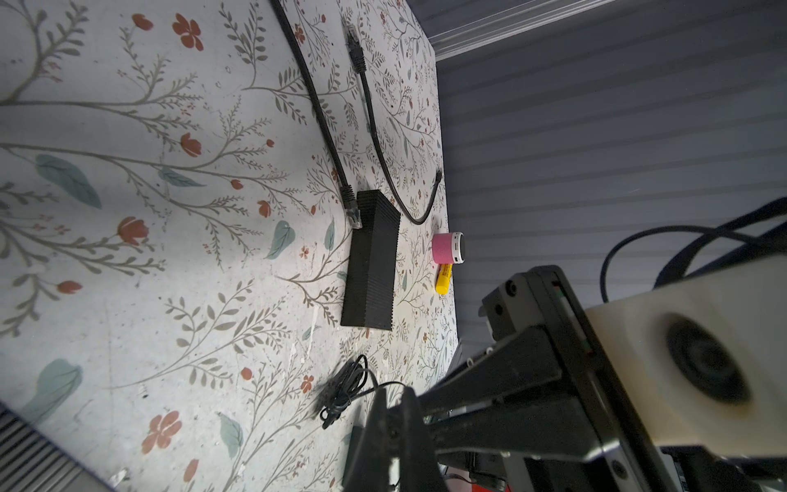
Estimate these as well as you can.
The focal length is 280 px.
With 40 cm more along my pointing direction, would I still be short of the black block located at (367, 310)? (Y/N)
N

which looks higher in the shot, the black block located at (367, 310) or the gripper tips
the black block located at (367, 310)

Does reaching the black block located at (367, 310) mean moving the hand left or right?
left

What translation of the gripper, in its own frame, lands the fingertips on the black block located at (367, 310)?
2.3 cm left, 8.7 cm down, 15.7 cm forward

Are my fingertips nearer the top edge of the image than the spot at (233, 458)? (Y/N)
Y

